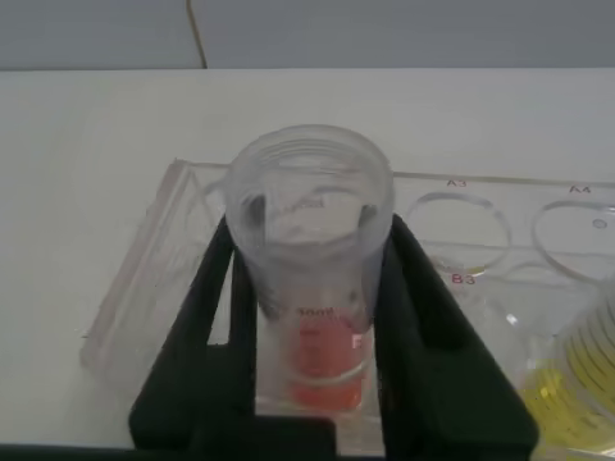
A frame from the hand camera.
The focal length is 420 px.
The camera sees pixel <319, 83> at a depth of 12.1in.
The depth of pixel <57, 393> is 6.9in.
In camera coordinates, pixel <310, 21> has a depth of 11.4in.
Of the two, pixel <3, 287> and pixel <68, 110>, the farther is pixel <68, 110>.
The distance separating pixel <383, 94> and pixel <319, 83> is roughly 1.9in.
